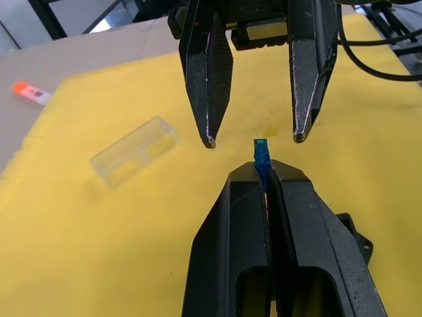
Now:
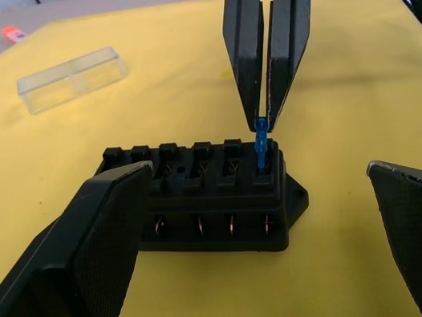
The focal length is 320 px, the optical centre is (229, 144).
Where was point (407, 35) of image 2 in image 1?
[398, 81]
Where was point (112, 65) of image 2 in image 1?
[162, 132]
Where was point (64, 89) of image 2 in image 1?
[131, 162]
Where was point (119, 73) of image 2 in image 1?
[171, 139]
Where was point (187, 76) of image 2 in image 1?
[232, 137]
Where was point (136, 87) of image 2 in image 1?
[192, 151]
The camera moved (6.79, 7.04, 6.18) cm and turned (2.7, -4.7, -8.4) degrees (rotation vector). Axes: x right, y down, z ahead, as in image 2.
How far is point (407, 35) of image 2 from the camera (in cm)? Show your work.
Match in image 1: (398, 81)
Lens distortion: small
Without the rotation = (398, 81) rotated by (-2.7, 4.7, 8.4) degrees = (439, 122)
Parallax in y = 122 - 35 = 87 px
Pixels from centre = 122 - 144 = -22 px
Depth = (focal length * move down - pixels from centre * move ahead) / parallax = (320 * 7.04 - (-22) * 6.18) / 87 = (2252.8 - (-135.96)) / 87 = 2388.76 / 87 = 27.5 cm
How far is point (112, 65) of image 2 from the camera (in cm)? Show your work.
Match in image 1: (162, 132)
Lens distortion: small
Without the rotation = (162, 132) rotated by (-2.7, 4.7, 8.4) degrees = (190, 139)
Parallax in x = 190 - 112 = 78 px
Pixels from centre = 190 - 229 = -39 px
Depth = (focal length * move right - pixels from centre * move ahead) / parallax = (320 * 6.79 - (-39) * 6.18) / 78 = (2172.8 - (-241.02)) / 78 = 2413.82 / 78 = 30.9 cm
